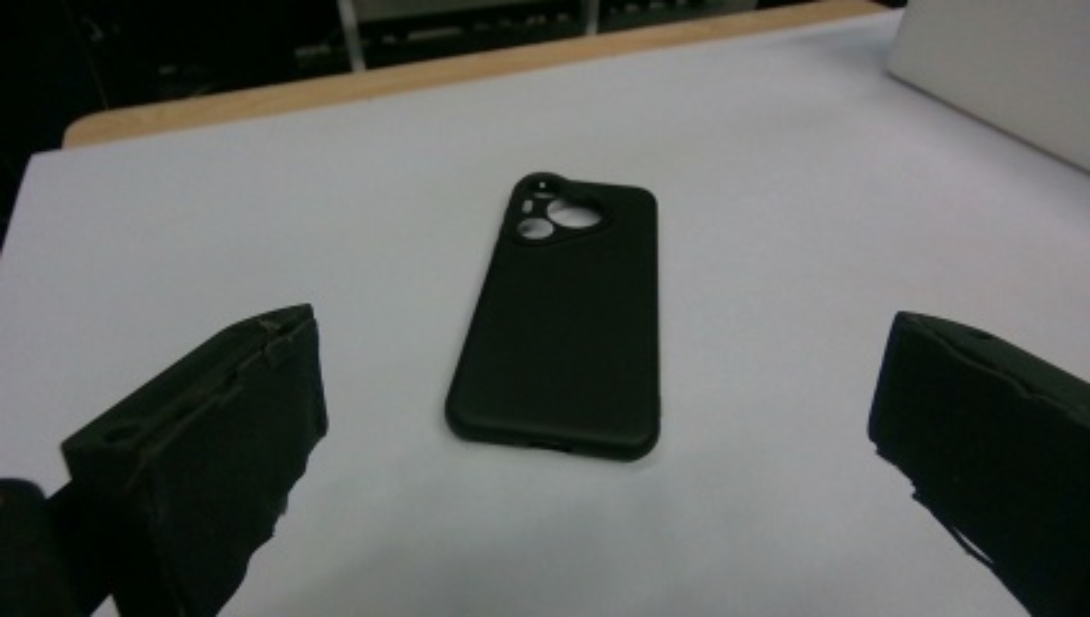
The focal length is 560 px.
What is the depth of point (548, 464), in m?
0.20
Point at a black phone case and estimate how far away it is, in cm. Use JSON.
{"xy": [553, 389], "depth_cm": 20.7}
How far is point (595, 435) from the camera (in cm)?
19.4
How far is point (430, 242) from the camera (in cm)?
28.1
